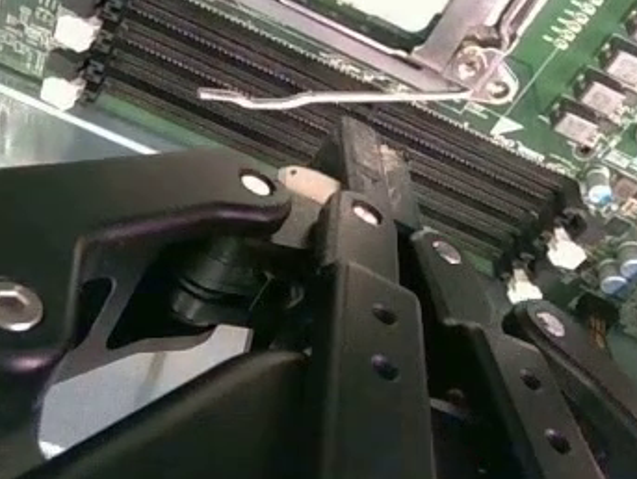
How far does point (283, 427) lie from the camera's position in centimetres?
8.0

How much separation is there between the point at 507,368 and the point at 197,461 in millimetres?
45

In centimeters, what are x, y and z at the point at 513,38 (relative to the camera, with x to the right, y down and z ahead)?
(4.9, -5.1, 18.3)

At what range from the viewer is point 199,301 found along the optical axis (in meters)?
0.11

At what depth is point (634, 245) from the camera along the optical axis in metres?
0.23

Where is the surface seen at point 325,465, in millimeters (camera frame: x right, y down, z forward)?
(1, 21, 69)

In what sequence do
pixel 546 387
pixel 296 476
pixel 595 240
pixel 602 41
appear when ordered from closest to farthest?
pixel 296 476, pixel 546 387, pixel 602 41, pixel 595 240

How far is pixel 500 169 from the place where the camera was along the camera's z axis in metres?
0.21

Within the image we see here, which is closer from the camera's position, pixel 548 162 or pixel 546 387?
pixel 546 387

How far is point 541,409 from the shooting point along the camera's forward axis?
92 millimetres

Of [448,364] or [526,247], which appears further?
[526,247]

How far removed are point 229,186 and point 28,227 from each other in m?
0.03

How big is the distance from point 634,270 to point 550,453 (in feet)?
0.53

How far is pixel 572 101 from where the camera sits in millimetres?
197

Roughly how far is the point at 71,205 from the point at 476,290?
65 millimetres

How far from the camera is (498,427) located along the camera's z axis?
8.9 centimetres

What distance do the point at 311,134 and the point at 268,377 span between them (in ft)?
0.45

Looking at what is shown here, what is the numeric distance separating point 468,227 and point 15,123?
0.14m

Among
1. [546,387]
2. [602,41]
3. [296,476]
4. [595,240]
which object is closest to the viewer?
[296,476]

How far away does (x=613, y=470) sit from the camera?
0.10m

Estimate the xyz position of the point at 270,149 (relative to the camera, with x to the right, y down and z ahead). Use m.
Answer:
(-0.015, -0.027, 0.221)

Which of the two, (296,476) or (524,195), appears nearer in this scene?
(296,476)

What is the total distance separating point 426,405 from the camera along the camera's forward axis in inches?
3.24
